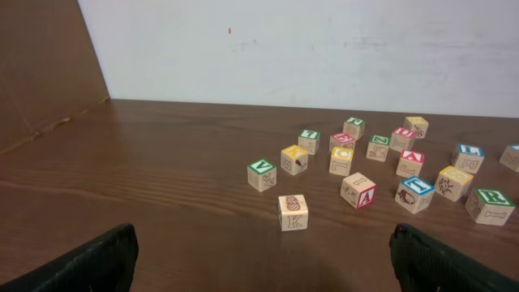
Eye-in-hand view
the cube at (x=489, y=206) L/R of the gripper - right
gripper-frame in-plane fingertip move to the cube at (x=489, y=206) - 25.9 cm right, 11.9 cm down
